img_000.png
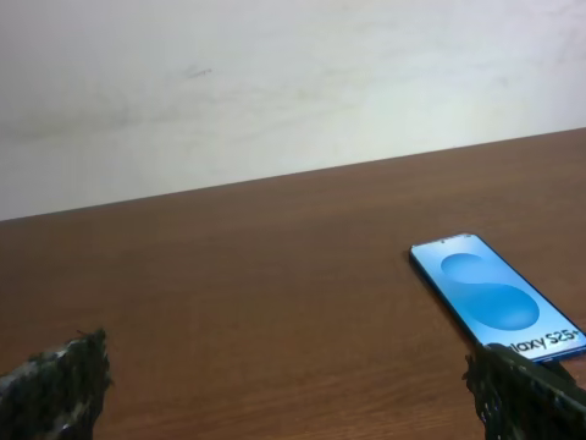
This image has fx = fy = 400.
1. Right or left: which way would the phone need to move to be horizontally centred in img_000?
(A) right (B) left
B
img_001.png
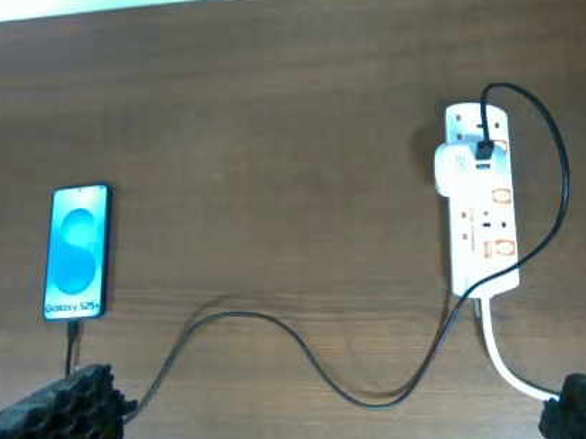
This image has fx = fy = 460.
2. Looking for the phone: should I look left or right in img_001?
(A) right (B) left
B
